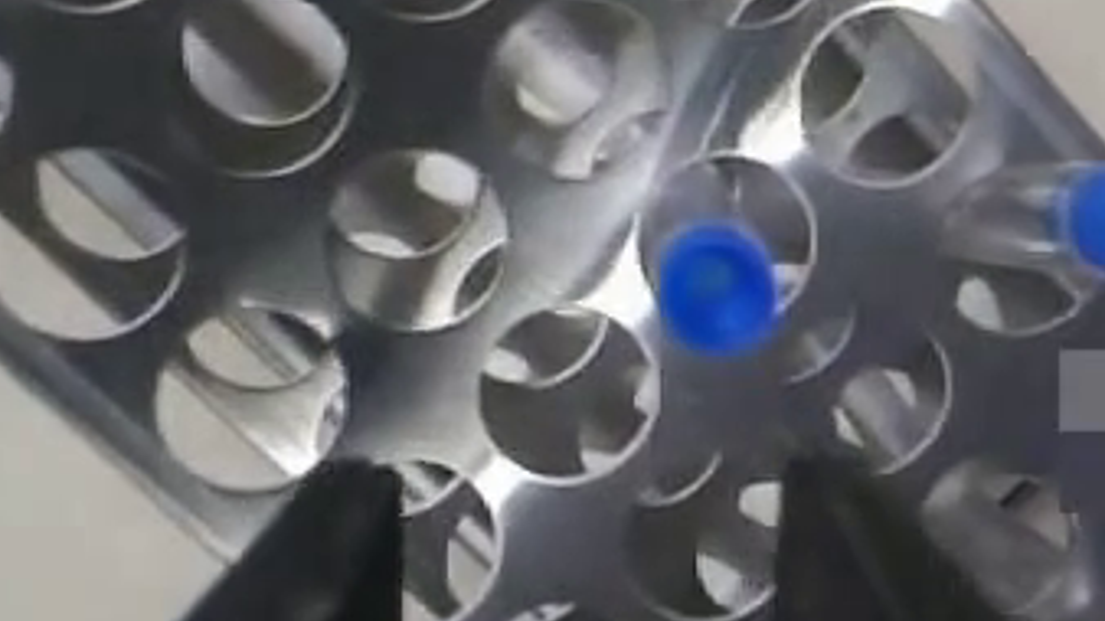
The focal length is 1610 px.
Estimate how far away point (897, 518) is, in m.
0.105
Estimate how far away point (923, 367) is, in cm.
20.1
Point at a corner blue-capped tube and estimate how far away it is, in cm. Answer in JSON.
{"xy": [1077, 220], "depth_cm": 16.8}
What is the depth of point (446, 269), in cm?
19.1
